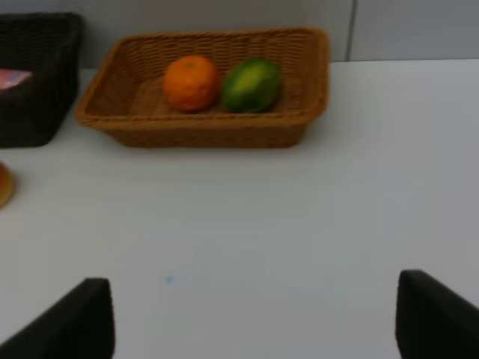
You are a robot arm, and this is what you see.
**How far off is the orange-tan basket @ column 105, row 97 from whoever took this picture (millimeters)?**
569 millimeters

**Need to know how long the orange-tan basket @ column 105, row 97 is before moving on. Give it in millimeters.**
286 millimeters

